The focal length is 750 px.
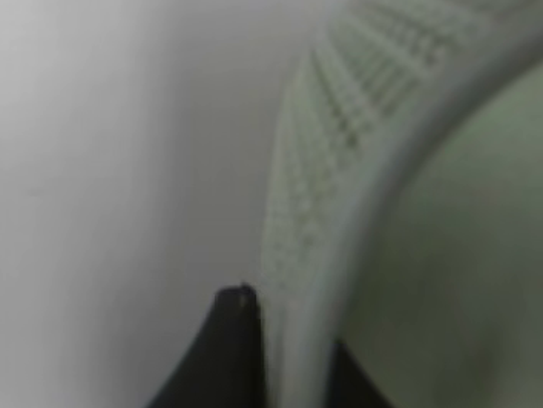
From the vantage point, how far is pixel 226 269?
20.9 cm

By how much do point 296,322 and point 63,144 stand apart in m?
0.110

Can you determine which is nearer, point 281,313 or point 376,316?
point 281,313

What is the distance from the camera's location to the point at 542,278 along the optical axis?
171 mm

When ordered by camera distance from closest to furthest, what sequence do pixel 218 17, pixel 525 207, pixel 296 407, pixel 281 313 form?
pixel 296 407 < pixel 281 313 < pixel 525 207 < pixel 218 17

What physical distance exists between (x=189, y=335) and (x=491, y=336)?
0.084 metres

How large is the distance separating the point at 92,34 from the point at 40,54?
1.4 cm

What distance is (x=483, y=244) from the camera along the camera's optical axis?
0.545 feet

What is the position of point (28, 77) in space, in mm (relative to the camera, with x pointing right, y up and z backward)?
(-61, 32, -187)

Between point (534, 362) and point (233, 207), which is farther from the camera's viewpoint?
point (233, 207)

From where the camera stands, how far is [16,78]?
0.186 m

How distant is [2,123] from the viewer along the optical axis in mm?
190

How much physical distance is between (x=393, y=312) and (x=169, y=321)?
71 millimetres

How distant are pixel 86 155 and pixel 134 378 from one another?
6.7 cm

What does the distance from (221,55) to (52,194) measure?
57 millimetres

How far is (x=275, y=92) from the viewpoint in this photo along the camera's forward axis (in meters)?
0.194

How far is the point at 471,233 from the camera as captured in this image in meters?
0.165

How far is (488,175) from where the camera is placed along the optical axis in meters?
0.159

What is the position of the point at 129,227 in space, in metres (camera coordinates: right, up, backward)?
(-0.038, -0.006, -0.203)

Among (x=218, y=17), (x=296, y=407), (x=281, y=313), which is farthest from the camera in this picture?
(x=218, y=17)

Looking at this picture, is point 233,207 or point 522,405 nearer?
point 522,405

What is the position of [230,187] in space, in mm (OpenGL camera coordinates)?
(-11, 4, -201)

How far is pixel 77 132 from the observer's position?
0.631 ft
